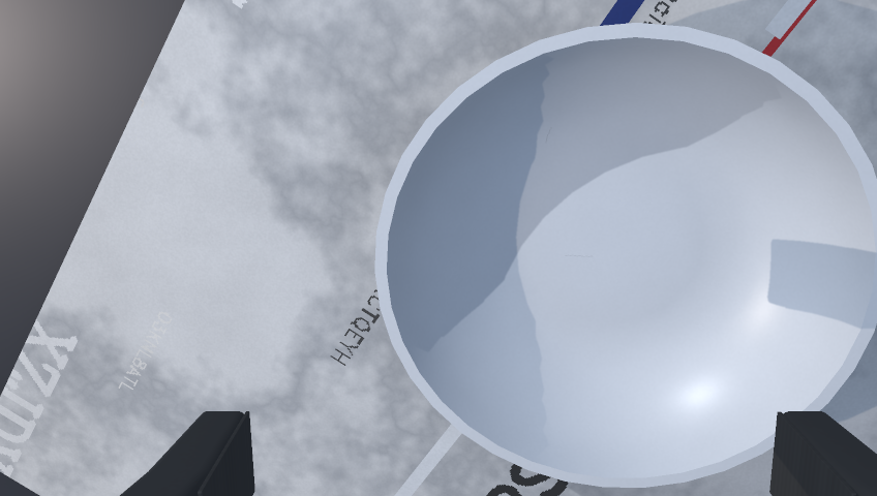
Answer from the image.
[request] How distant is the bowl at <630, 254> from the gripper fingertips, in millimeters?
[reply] 91mm
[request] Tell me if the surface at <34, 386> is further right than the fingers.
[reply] no
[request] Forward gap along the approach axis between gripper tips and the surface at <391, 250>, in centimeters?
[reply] 6.4cm
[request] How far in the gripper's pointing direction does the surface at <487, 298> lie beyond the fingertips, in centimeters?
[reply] 8.5cm
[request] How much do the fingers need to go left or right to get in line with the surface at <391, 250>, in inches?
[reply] left: 1.0in
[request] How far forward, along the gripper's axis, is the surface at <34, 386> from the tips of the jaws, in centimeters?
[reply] 11.7cm
